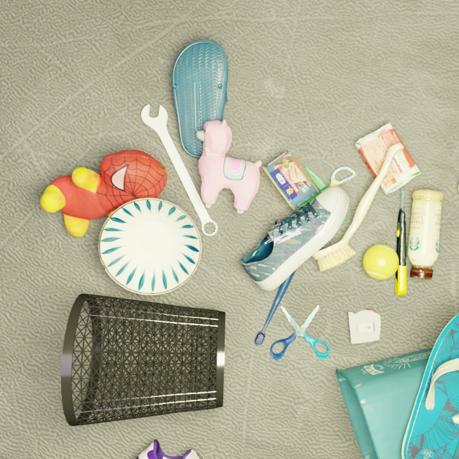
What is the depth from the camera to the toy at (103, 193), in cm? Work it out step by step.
Edges: (48, 211), (153, 157)
Physical size across the view ≈ 21.1 cm
Size in the image = √((153 − 48)² + (211 − 157)²) = 118 px
Focal length ≈ 580 px
Depth = focal length × physical size ÷ size in the image = 580 × 21.1 ÷ 118 = 103.7 cm
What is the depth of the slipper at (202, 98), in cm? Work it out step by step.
Edges: (198, 40), (198, 157)
Physical size across the view ≈ 21.7 cm
Size in the image = 157 − 40 = 117 px
Depth = focal length × physical size ÷ size in the image = 580 × 21.7 ÷ 117 = 107.6 cm
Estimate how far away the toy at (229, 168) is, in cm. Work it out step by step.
Edges: (209, 120), (209, 208)
Physical size across the view ≈ 15.7 cm
Size in the image = 208 − 120 = 88 px
Depth = focal length × physical size ÷ size in the image = 580 × 15.7 ÷ 88 = 103.5 cm
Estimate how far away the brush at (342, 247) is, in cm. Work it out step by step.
Edges: (403, 146), (318, 266)
Physical size across the view ≈ 26.7 cm
Size in the image = √((403 − 318)² + (266 − 146)²) = 147 px
Depth = focal length × physical size ÷ size in the image = 580 × 26.7 ÷ 147 = 105.3 cm
